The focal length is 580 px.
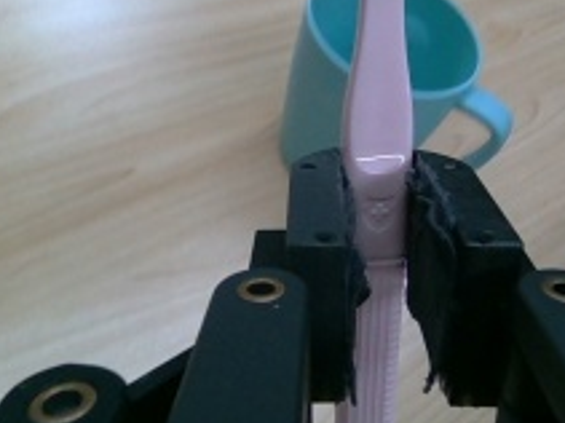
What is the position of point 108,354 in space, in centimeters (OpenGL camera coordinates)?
(-7.7, -6.3, -26.5)

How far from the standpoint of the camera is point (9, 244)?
0.281 m

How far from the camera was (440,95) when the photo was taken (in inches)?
9.86

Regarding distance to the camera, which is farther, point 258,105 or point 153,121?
point 258,105

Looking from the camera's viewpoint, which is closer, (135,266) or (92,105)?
(135,266)

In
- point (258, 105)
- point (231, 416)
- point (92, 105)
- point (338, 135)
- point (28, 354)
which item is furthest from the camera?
point (258, 105)

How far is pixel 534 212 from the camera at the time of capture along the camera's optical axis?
0.364 metres

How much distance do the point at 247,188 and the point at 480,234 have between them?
25.4 centimetres

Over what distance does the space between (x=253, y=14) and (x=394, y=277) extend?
33.8 centimetres

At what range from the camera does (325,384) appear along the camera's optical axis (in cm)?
8.3

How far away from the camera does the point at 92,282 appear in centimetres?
28.1

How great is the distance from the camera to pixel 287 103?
30.6 centimetres

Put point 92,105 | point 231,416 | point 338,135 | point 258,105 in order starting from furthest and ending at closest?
point 258,105
point 92,105
point 338,135
point 231,416

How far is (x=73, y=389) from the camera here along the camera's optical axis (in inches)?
2.47

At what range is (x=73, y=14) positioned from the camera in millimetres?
366

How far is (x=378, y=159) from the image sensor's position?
0.096m

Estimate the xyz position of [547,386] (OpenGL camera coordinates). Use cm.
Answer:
(3.0, -2.0, -6.4)

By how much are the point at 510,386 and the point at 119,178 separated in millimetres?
266

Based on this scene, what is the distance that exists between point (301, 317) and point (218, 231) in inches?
9.57

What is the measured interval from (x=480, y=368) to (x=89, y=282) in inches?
9.14

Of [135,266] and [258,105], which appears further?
[258,105]

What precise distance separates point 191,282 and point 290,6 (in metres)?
0.225

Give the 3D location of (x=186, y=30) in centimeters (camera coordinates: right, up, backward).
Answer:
(-6.2, 11.8, -37.8)
